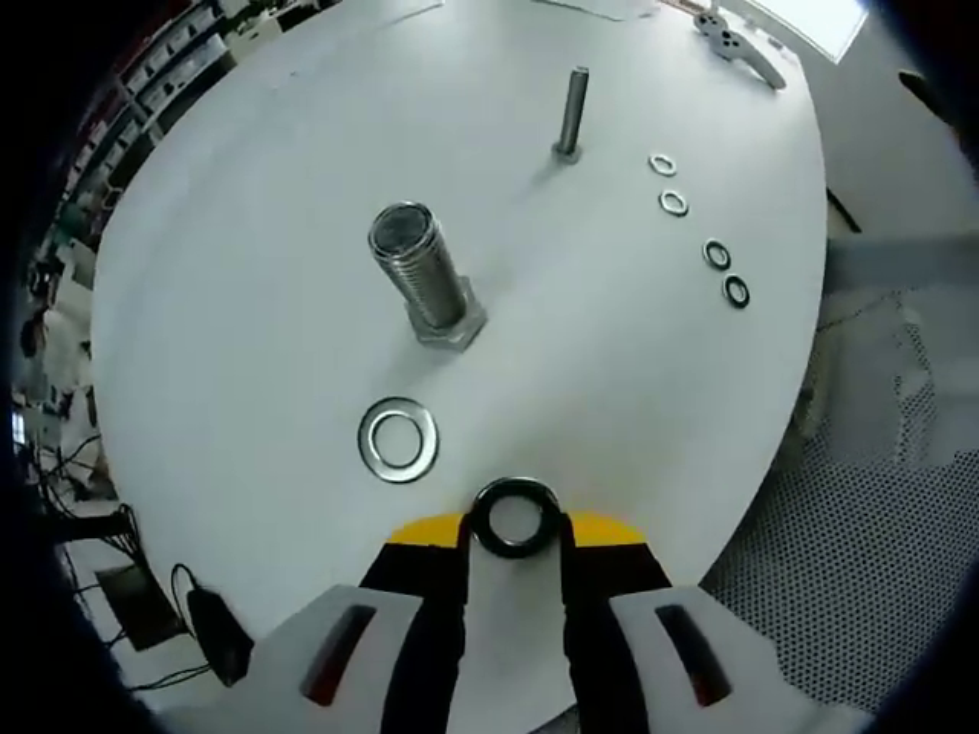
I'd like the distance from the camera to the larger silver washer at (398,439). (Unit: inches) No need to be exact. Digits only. 5
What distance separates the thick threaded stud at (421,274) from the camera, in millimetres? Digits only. 81
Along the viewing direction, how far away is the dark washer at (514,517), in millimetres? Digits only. 122
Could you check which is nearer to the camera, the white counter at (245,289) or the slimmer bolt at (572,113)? slimmer bolt
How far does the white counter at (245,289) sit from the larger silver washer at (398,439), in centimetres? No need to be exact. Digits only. 14
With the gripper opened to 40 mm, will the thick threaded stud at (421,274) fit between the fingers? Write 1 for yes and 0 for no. 1
